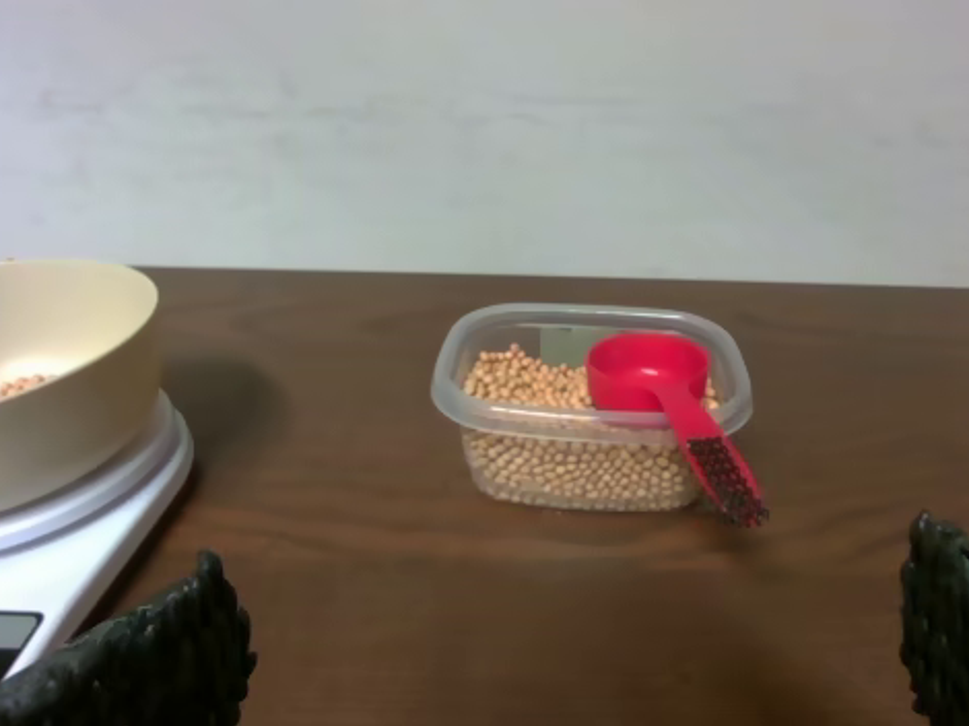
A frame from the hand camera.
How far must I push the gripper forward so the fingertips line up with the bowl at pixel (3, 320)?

268 millimeters

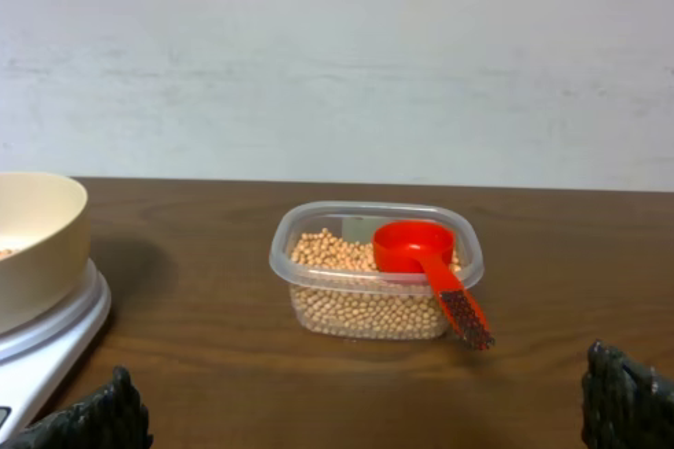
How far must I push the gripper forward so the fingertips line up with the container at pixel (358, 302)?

206 millimeters

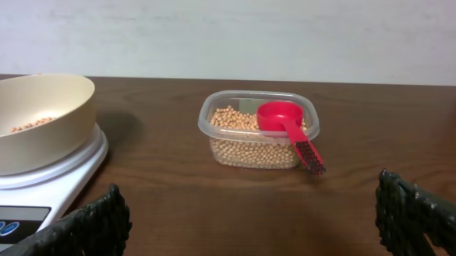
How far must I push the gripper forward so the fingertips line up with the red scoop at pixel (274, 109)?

271 millimeters

